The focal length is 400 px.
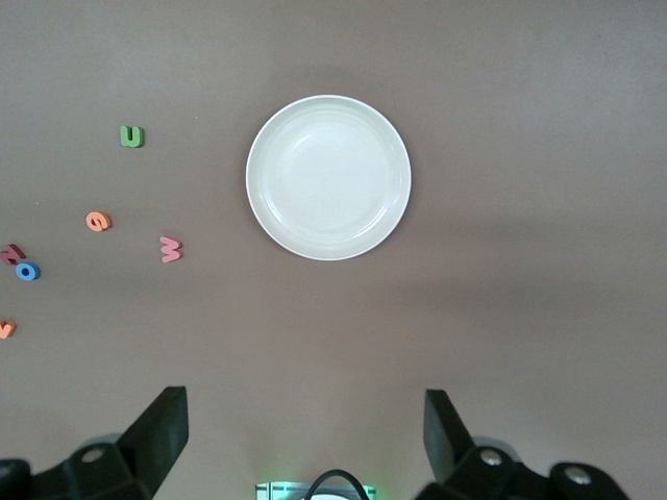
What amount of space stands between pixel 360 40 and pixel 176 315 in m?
0.43

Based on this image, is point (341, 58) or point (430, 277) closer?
point (341, 58)

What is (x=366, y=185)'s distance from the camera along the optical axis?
19.93 inches

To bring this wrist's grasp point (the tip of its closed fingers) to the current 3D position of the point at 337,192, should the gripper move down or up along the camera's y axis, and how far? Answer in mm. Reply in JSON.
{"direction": "up", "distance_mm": 135}

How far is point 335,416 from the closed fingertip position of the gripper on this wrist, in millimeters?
491

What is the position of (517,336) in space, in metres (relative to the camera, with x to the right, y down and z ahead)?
(0.259, 0.122, 0.573)

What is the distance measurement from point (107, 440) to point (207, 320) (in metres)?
0.28

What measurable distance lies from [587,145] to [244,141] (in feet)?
1.39

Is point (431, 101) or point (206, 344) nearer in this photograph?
point (431, 101)

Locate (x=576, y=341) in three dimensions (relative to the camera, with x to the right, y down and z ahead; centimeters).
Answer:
(34.6, 12.9, 57.5)

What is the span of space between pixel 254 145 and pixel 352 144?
11.7cm

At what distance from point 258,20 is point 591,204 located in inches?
18.44

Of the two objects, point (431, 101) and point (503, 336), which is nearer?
point (431, 101)

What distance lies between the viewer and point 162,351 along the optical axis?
0.58 metres

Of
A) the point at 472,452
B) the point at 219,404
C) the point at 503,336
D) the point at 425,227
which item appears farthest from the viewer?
the point at 219,404

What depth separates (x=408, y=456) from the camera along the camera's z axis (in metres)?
0.64

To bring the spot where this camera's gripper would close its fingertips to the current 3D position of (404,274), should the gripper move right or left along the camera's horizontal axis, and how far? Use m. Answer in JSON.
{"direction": "right", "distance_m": 0.103}

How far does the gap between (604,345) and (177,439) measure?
626 millimetres

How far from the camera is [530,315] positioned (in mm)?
563

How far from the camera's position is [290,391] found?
602 mm

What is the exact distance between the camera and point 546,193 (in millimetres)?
513

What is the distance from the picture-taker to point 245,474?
0.65 metres

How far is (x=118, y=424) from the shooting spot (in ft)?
2.04

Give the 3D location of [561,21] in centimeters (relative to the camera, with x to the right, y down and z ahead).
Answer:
(25.7, -26.3, 45.5)

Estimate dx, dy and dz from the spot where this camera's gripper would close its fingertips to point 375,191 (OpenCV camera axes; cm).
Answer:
(6.0, -13.6, 34.4)

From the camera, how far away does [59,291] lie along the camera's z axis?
55.4 cm

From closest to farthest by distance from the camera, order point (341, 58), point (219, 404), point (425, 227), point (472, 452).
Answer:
point (472, 452) → point (341, 58) → point (425, 227) → point (219, 404)
